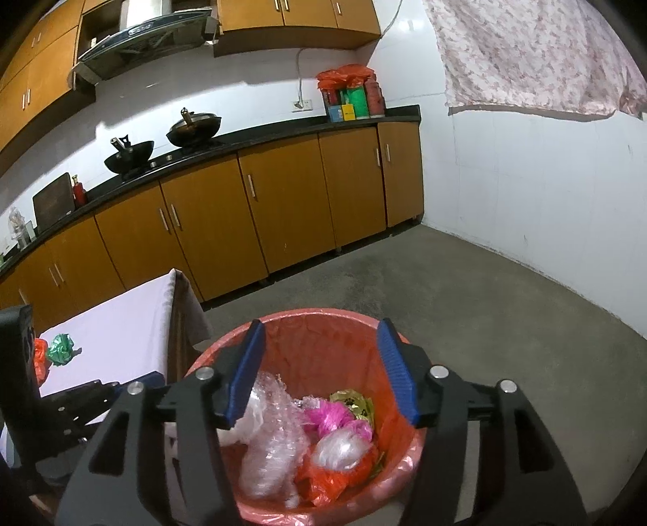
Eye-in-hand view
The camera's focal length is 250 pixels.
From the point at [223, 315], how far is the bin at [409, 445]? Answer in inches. The distance is about 45.9 inches.
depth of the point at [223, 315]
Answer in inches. 46.0 inches from the camera.
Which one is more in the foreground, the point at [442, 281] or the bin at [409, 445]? The bin at [409, 445] is closer.
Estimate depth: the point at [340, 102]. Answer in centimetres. The point at [340, 102] sits about 150.8 centimetres away.
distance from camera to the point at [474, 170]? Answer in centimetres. Around 114.7 centimetres.
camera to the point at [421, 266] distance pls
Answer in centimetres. About 125.6 centimetres from the camera.
